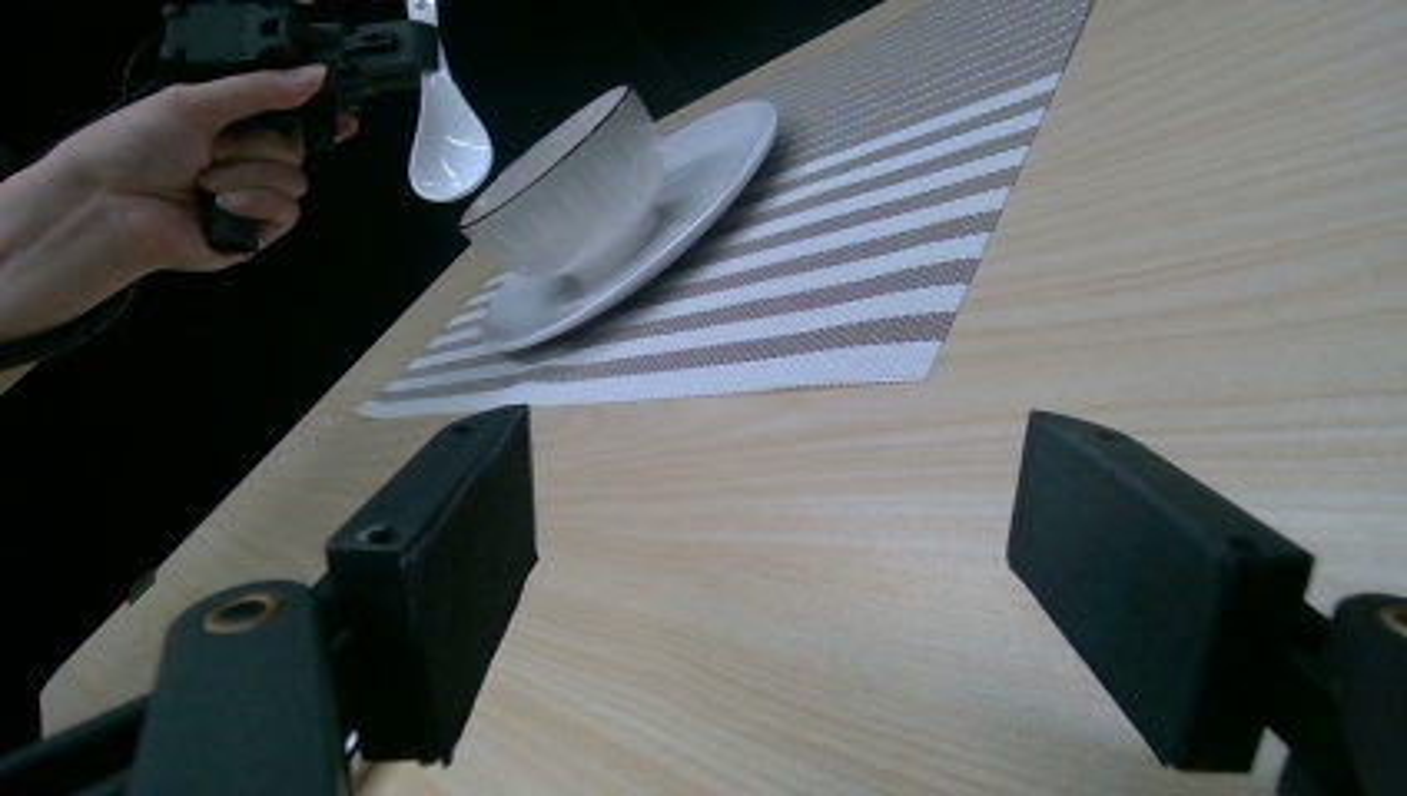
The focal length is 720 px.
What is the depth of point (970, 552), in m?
0.141
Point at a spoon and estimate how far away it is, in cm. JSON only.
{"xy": [452, 150], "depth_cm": 35.6}
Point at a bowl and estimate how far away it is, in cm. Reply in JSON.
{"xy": [559, 220], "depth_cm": 33.8}
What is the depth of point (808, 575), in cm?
16.2
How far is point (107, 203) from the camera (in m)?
0.333
